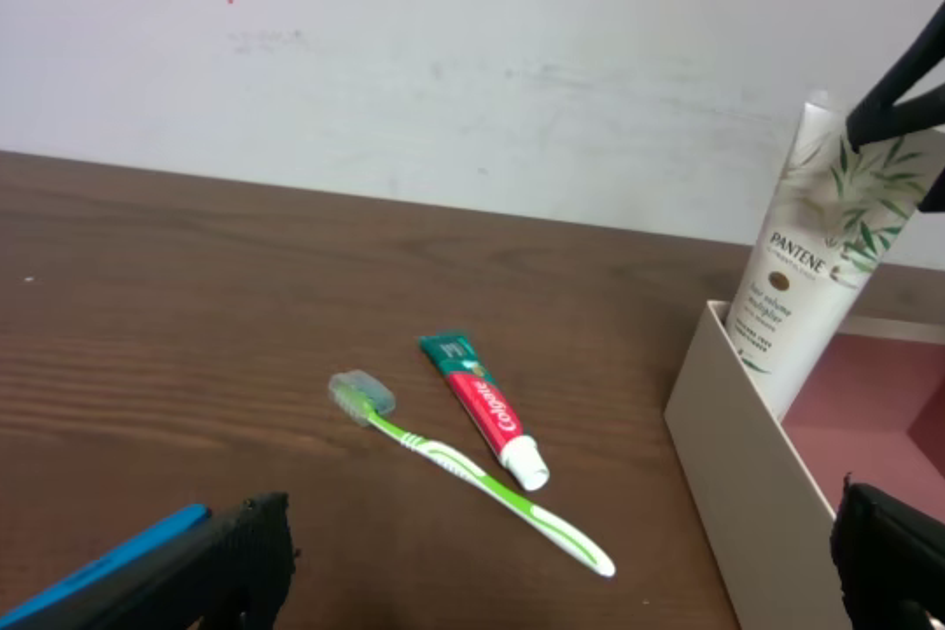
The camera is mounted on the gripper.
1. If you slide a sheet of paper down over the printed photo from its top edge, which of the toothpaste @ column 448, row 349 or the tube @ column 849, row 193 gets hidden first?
The tube.
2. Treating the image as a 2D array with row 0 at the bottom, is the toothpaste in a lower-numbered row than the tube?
Yes.
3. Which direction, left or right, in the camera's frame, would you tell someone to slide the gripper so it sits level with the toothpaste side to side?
Left.
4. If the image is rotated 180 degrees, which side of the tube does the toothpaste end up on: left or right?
Right.
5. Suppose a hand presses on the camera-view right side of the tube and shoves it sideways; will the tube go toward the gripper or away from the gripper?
Toward the gripper.
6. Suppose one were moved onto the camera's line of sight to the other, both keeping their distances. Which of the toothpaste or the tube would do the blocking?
The tube.
